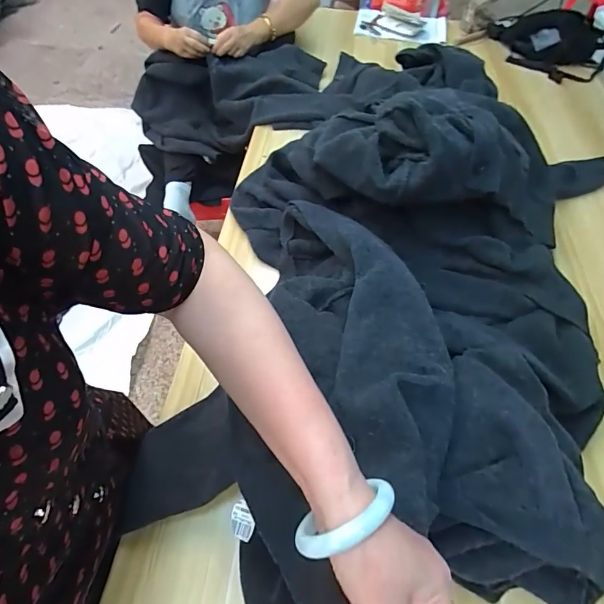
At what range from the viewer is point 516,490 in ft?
1.378

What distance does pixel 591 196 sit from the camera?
863 mm

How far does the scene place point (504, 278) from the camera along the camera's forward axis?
2.166ft

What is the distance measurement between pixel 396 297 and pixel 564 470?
0.783ft

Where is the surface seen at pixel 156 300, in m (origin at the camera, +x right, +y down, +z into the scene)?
(-0.104, -0.003, 0.282)

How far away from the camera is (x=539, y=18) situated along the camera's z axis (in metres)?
1.167

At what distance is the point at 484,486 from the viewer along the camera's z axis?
0.433m

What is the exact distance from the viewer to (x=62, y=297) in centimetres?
25.3

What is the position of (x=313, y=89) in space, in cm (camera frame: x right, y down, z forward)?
(2.8, -55.2, 98.4)

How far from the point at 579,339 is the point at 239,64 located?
0.963 meters

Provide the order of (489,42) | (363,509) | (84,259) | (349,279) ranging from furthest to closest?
(489,42), (349,279), (363,509), (84,259)

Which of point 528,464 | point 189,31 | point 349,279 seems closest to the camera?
point 528,464

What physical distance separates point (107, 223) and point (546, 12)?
153.3 centimetres

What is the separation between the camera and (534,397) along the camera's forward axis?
48.4 centimetres

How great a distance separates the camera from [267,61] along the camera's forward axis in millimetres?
1013

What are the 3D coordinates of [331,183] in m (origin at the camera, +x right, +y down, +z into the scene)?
(0.049, -0.206, 0.667)

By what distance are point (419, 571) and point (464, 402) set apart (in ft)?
0.770

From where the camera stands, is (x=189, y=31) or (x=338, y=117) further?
(x=189, y=31)

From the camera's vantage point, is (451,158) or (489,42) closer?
(451,158)

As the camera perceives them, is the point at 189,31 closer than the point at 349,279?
No

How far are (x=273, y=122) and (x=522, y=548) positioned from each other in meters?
0.899

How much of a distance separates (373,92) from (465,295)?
562mm

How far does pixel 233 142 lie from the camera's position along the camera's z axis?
1.042m
